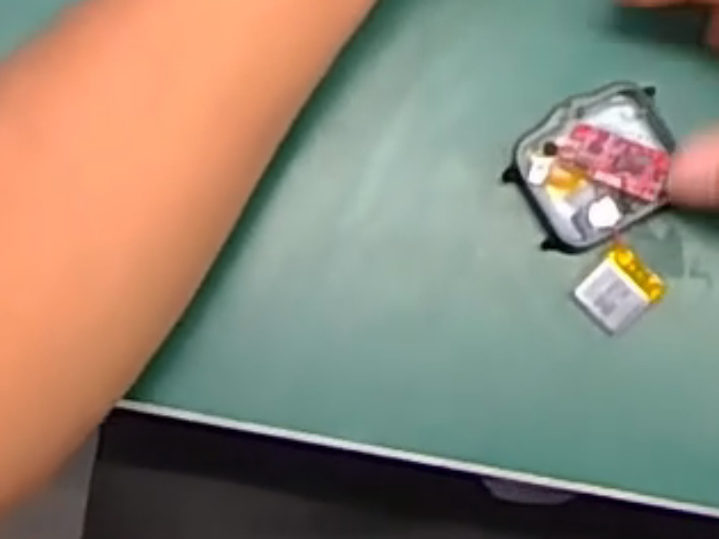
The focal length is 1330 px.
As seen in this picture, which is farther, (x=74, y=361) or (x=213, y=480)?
(x=213, y=480)

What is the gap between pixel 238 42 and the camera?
1.093 feet

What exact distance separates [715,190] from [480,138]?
74 mm

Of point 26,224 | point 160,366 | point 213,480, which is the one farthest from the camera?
point 213,480

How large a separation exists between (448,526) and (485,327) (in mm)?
271

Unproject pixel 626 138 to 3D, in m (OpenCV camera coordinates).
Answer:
(0.076, -0.037, 0.374)

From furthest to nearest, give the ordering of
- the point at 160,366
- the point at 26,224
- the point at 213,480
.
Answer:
1. the point at 213,480
2. the point at 160,366
3. the point at 26,224

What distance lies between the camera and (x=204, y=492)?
63.7 cm

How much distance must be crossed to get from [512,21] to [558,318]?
8.8cm

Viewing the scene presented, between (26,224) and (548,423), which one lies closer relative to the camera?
(26,224)

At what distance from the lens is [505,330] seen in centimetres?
38.2

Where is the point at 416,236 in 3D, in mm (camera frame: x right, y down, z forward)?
(17, -10, 386)

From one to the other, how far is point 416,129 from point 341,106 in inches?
0.90

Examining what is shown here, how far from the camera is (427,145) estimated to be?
1.271 feet

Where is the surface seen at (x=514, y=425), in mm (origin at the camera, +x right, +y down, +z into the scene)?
(44, 45, 378)

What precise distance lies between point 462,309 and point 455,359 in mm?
15

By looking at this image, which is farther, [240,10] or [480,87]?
[480,87]

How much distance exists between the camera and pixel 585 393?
378mm

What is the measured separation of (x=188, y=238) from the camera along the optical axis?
347 millimetres

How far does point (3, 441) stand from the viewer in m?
0.343

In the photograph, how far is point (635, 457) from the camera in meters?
0.376

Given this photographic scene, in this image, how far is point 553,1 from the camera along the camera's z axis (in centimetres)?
38.8

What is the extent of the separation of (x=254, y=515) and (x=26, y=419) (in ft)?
0.960
